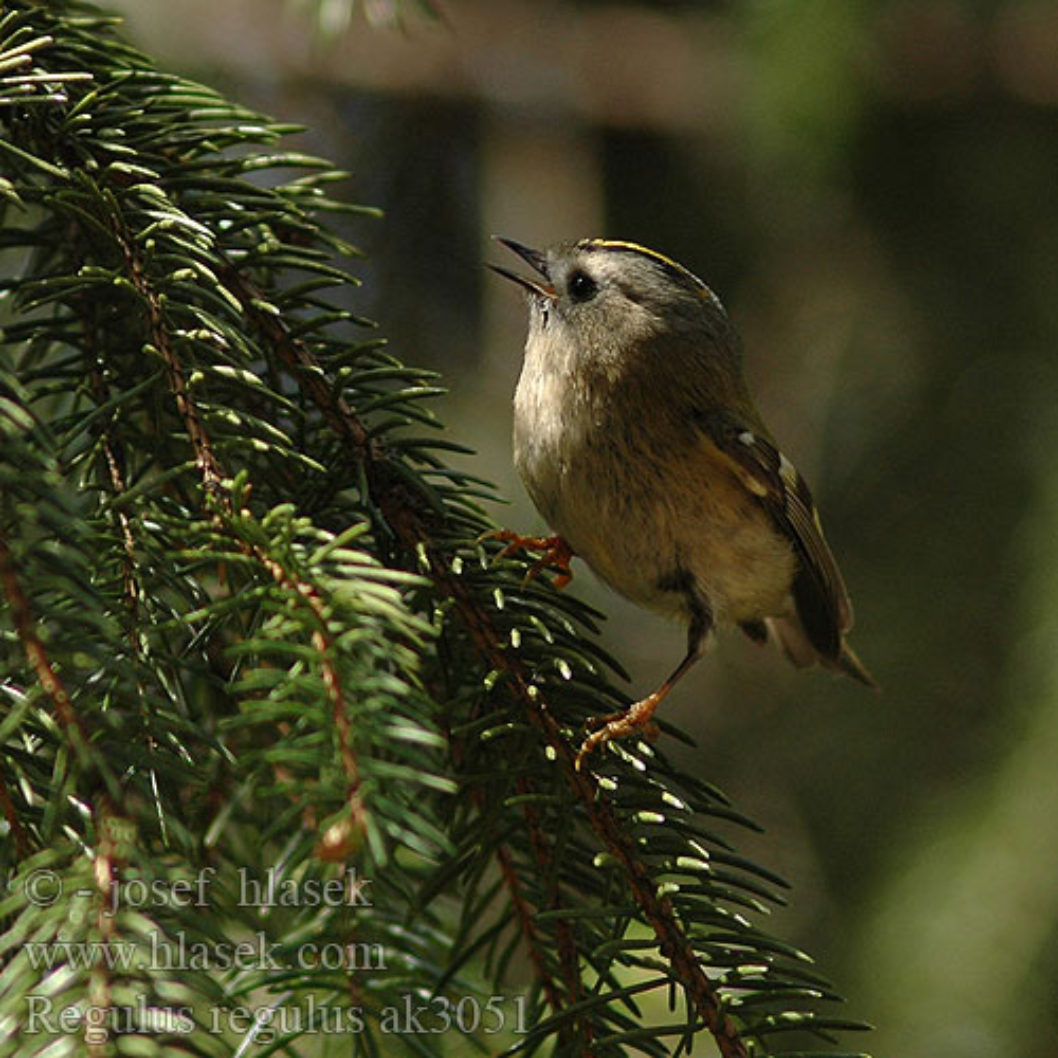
Q1. Compute the depth of the small bird in camera coordinates.
A1. 26.1 centimetres

Q2. What is the distance between the small bird at (665, 464) and the spot at (436, 587), measured point to point?
A2. 6.8 centimetres

Q3. Guess how far the spot at (800, 299) is from the lens.
A3. 38.3 centimetres

Q4. Out of the spot at (1056, 561) and the spot at (436, 587), which one is the farther away?
A4. The spot at (1056, 561)

